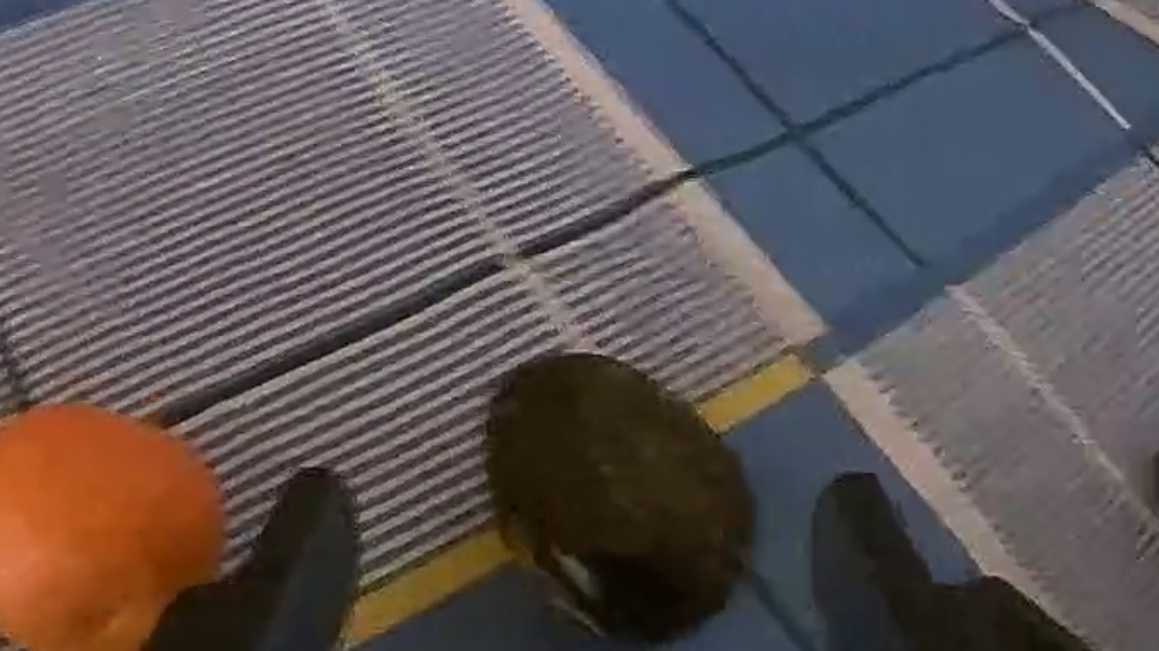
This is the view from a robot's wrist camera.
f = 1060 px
If you're looking at the dark wrinkled fruit at (611, 485) in the image and want to look at the orange fruit at (88, 516) next, which way do you shift your gaze, right or left? left
For a vector drawn from the dark wrinkled fruit at (611, 485) to the orange fruit at (88, 516) in image coordinates, does its horizontal component point right or left? left
